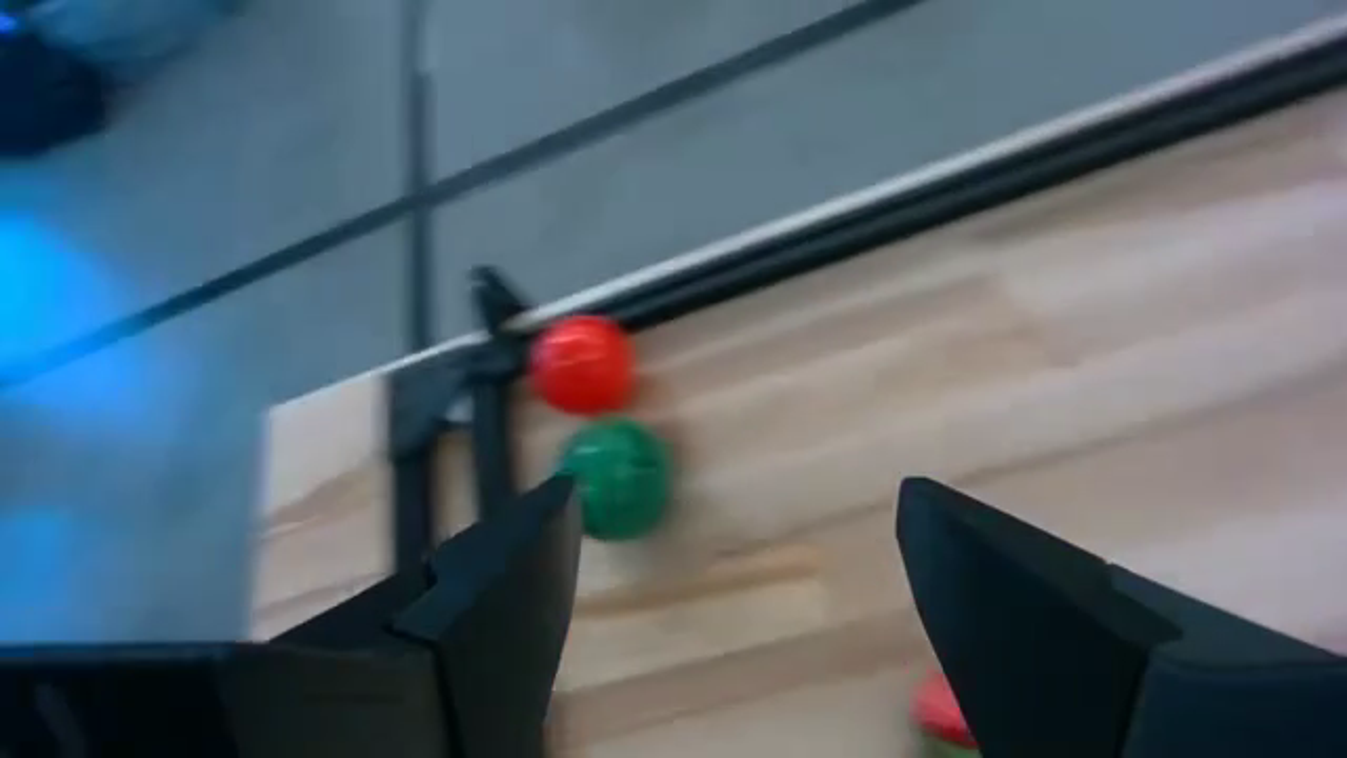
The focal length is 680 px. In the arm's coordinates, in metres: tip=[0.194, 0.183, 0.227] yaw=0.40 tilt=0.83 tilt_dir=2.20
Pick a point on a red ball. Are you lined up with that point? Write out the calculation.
Red ball: pixel (581, 361)
Going straight down, the gripper lands at: (831, 643)
Offset right in the picture: about -0.114 m
Offset up in the picture: about 0.142 m
Picture right, in the arm's axes = (cos(yaw), sin(yaw)) = (cos(0.40), sin(0.40)) = (0.921, 0.389)
Picture up, in the arm's axes = (-sin(yaw), cos(yaw)) = (-0.389, 0.921)
Move = offset right * picture right + offset up * picture up = -0.114 * (0.921, 0.389) + 0.142 * (-0.389, 0.921) = (-0.160, 0.086) m
New position = tip + move = (0.194, 0.183) + (-0.160, 0.086) = (0.034, 0.269) m
Distance to move = sqrt((-0.160)^2 + 0.086^2) = 0.182 m
Lined up (within 0.02 m)? 0.182 >= 0.02, so no
